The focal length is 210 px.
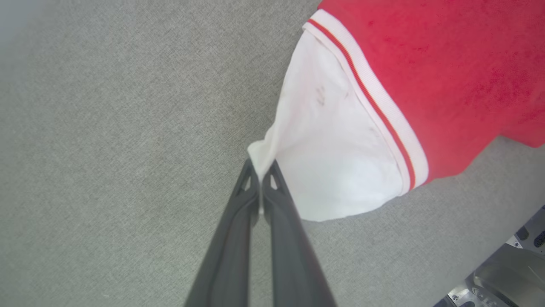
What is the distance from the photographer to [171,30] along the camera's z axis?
6.98 inches

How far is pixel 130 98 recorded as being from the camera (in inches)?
7.03

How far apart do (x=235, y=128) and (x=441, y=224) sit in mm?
203

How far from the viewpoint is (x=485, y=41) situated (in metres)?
0.168

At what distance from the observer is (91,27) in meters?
0.185

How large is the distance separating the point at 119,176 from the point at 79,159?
1.69 inches

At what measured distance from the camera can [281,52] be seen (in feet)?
0.563

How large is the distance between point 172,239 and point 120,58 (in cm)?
16.7

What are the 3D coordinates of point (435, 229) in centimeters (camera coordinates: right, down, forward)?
(14.8, 7.5, 18.2)

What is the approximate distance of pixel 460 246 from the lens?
0.187m

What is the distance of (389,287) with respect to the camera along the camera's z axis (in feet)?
0.611

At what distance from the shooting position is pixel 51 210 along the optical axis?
184mm

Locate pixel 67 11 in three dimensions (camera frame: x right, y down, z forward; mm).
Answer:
(-204, -134, 191)

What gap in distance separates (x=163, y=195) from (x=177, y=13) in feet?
0.522
